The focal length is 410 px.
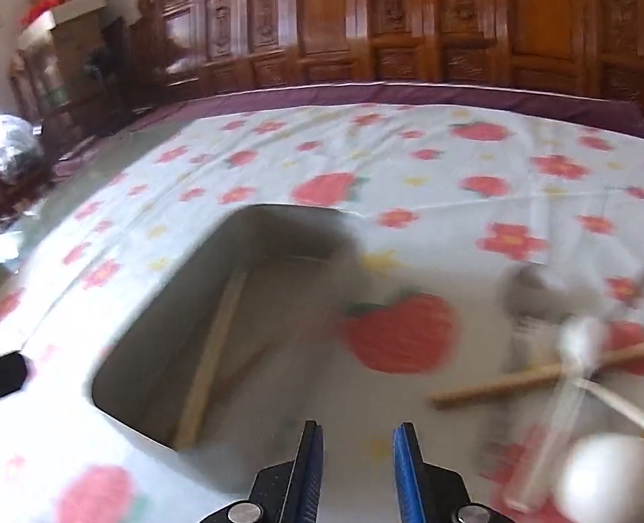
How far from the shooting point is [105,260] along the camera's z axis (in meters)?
0.45

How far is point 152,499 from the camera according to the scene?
20.9 cm

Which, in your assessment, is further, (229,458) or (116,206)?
(116,206)

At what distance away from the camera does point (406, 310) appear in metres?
0.29

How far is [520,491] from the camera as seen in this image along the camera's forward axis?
17.1 cm

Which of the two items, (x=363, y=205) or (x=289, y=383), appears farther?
(x=363, y=205)

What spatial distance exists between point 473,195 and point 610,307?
18.5 centimetres

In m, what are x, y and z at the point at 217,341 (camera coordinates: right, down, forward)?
(-0.080, 0.059, 0.303)

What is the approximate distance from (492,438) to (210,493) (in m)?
0.17

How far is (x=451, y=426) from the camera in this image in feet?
0.70

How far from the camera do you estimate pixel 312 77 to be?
4.468ft

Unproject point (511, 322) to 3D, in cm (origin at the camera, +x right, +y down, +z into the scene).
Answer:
(13.0, 3.9, 26.2)

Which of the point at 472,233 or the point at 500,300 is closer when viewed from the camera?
the point at 500,300

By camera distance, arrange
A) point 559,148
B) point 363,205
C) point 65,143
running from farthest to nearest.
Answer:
point 65,143 → point 559,148 → point 363,205

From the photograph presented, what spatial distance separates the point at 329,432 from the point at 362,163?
35.1 cm

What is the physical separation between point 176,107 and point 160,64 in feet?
1.06

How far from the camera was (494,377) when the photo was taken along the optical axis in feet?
0.76

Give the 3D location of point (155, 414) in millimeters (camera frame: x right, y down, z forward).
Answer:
(-120, 102, 260)

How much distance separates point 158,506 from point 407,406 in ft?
0.55

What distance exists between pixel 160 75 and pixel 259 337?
1.81 metres

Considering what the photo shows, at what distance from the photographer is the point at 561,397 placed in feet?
0.68

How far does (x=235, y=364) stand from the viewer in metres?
0.28

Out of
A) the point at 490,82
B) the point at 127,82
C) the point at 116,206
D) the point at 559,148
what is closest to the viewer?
the point at 559,148
